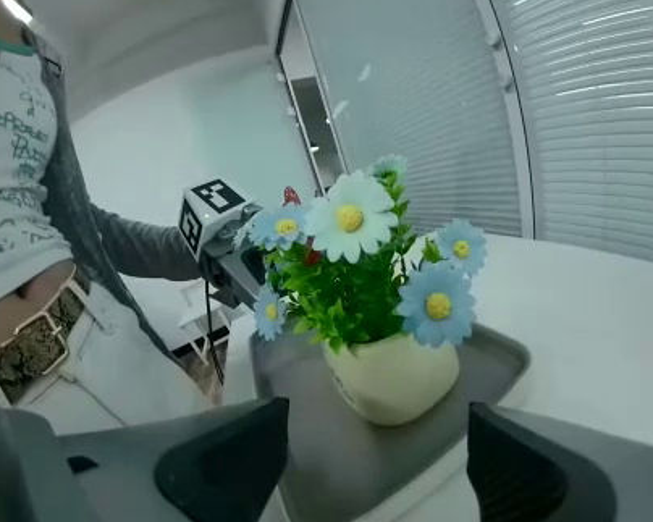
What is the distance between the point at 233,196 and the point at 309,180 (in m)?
2.119

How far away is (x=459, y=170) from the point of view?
0.632 meters

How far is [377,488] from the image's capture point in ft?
0.394

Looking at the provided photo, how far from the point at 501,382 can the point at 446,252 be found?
12.3 centimetres

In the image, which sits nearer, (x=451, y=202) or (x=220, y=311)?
(x=451, y=202)

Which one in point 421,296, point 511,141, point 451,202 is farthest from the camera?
point 451,202

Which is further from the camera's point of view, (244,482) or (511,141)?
(511,141)

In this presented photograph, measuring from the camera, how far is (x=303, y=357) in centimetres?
29.2

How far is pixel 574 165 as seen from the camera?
32.1cm

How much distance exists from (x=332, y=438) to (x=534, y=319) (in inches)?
9.68

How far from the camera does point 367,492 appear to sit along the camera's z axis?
0.395ft

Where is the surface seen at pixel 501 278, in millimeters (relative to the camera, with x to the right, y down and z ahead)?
(260, 23, 305)

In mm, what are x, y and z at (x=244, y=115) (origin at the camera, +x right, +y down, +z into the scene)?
(-778, -1316, 2112)

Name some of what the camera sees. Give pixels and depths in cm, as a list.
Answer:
- potted flower [393,372]: 14.7 cm

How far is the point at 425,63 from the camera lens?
1.906 ft

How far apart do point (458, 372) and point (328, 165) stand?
2373mm

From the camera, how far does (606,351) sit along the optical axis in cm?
12.2

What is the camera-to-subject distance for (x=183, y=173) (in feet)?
6.943
